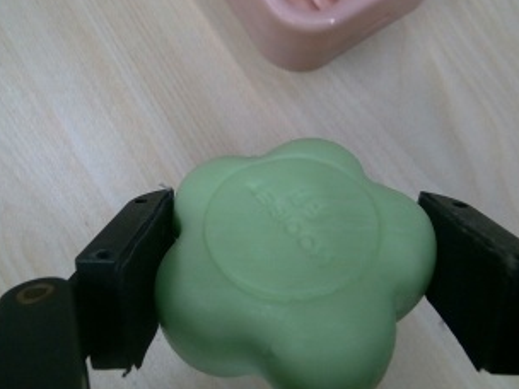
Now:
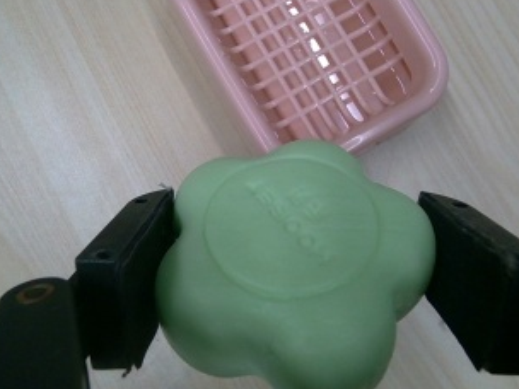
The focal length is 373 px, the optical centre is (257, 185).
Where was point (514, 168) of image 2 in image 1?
out of view
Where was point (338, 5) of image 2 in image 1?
out of view
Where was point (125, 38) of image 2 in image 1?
out of view
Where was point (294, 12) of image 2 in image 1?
out of view
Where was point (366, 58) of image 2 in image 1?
out of view
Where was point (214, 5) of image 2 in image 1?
out of view
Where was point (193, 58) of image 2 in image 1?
out of view
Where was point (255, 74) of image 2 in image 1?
out of view
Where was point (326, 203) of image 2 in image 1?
moved
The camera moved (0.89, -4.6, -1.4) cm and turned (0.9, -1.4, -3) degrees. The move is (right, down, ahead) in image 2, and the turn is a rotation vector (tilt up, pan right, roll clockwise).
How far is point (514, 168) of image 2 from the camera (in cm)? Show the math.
In image 1: out of view, so can't triangulate
Estimated depth ≈ 17.8 cm
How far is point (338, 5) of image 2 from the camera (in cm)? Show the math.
In image 1: out of view, so can't triangulate
Estimated depth ≈ 16.9 cm
